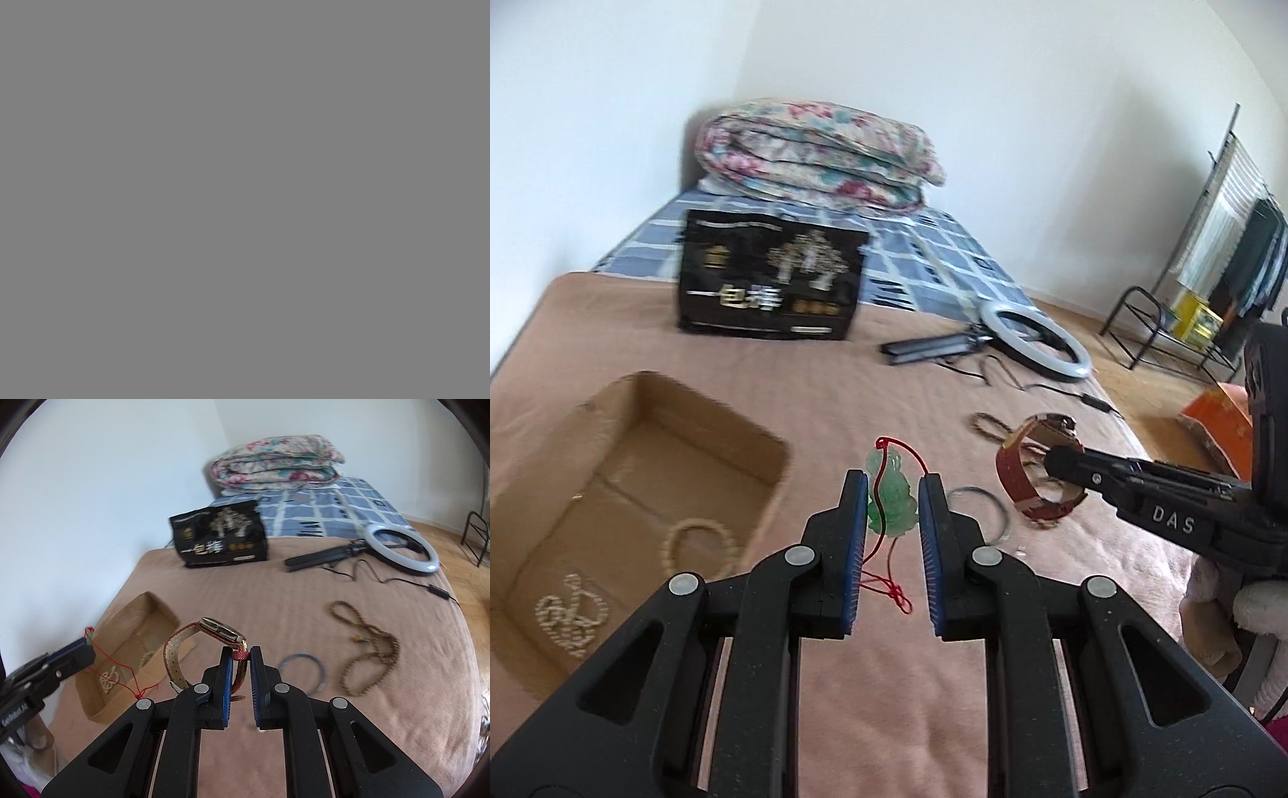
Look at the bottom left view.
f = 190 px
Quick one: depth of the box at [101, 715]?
0.203 metres

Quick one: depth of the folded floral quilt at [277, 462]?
0.790 metres

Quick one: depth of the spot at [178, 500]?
0.761 metres

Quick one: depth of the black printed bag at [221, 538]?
0.433 metres

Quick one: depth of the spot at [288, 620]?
0.322 metres

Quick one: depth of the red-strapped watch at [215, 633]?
0.117 metres

